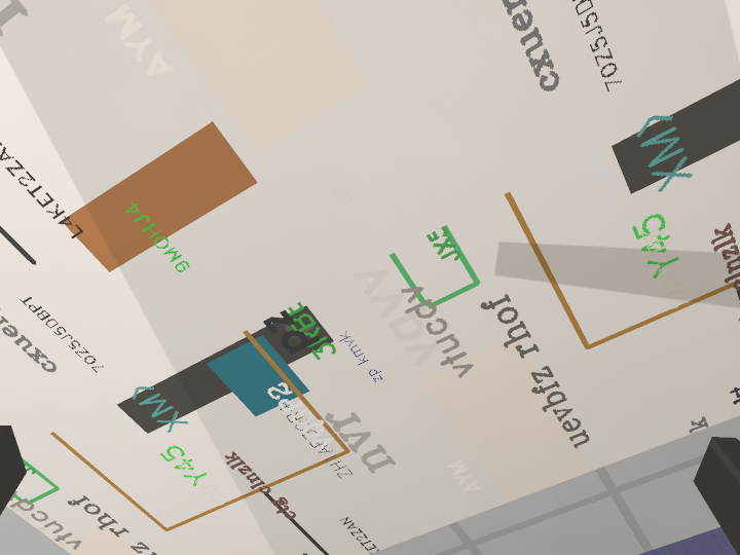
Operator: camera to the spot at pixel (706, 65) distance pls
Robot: Approximately 13.2 centimeters.
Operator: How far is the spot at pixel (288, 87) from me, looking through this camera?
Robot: Approximately 13.5 centimeters.
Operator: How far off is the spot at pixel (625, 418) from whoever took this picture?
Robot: Approximately 18.4 centimeters.
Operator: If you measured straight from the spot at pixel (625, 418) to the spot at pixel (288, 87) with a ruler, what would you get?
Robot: Approximately 14.1 centimeters.
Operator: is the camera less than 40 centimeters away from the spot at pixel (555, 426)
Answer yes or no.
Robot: Yes.
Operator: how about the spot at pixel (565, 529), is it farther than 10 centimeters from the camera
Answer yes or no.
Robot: Yes.
